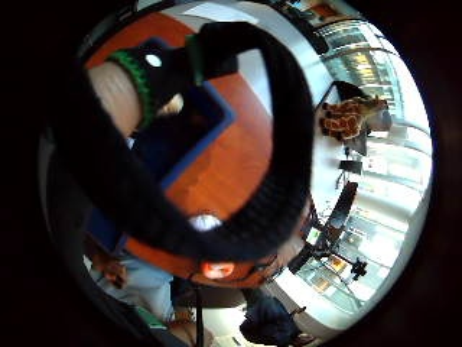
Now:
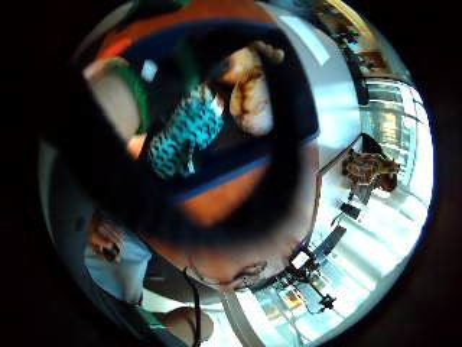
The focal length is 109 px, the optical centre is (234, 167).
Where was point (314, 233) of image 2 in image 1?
[317, 206]
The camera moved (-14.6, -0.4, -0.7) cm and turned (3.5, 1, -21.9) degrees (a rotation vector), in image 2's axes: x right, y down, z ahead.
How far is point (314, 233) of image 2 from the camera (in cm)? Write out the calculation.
In image 1: (317, 206)
Lens distortion: too large to triangulate
Depth ≈ 48.1 cm
